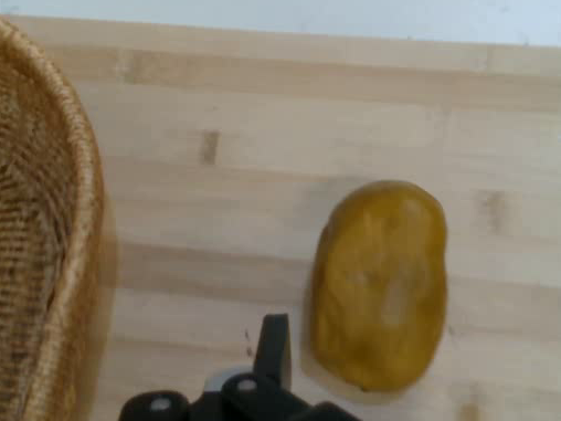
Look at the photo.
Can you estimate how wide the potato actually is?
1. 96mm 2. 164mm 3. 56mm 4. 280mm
3
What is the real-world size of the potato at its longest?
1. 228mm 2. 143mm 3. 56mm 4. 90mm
4
